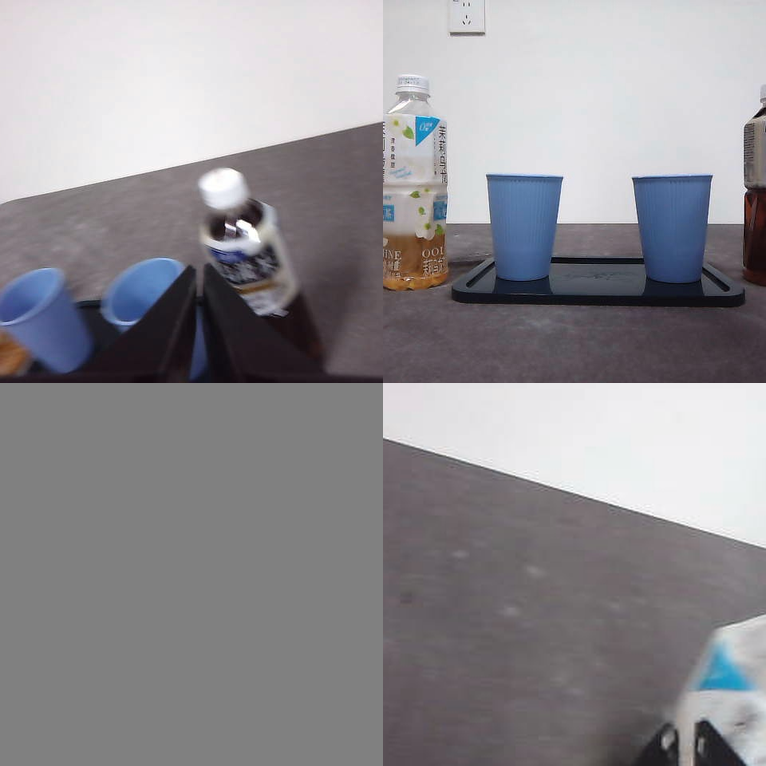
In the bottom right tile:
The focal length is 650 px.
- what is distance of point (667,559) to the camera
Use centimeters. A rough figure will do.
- 71 centimeters
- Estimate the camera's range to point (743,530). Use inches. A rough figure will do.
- 32 inches
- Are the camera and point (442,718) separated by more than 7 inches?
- yes
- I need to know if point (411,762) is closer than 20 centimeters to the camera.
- no
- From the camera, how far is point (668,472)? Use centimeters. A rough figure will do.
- 77 centimeters
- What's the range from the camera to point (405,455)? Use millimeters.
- 723 millimeters
